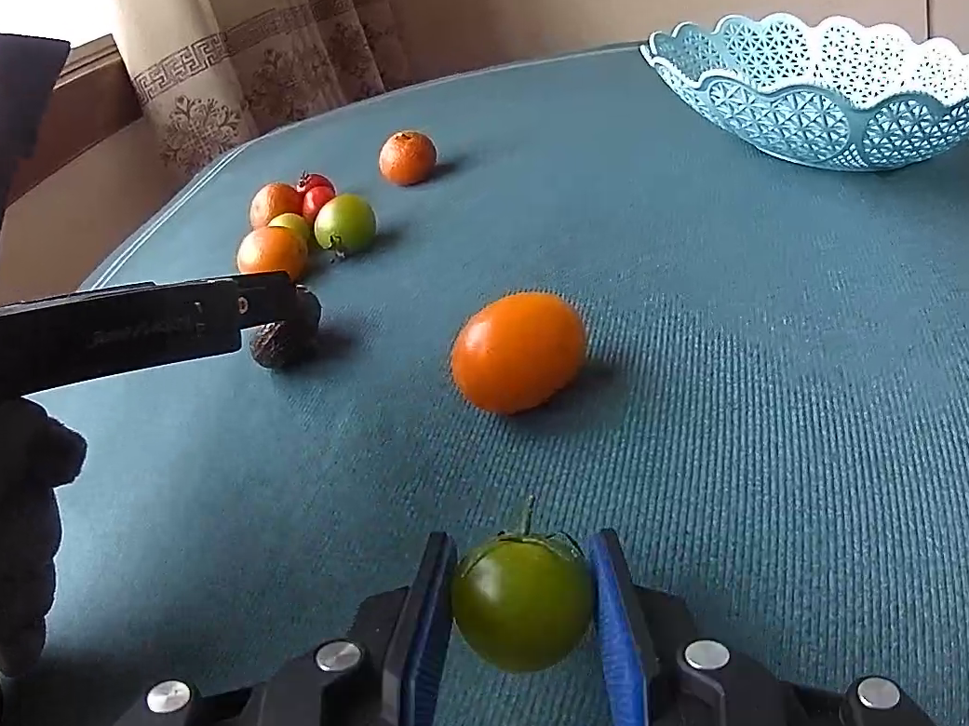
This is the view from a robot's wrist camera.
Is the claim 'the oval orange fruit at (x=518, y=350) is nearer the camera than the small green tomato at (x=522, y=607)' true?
no

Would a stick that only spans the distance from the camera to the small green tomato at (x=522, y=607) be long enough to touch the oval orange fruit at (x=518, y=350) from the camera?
no

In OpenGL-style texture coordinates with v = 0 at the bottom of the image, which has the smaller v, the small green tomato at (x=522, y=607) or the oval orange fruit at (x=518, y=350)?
the small green tomato

